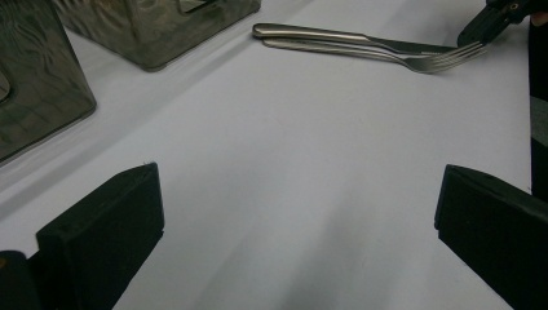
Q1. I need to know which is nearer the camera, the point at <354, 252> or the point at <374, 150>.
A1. the point at <354, 252>

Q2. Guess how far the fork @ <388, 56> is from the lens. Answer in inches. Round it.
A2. about 10 inches

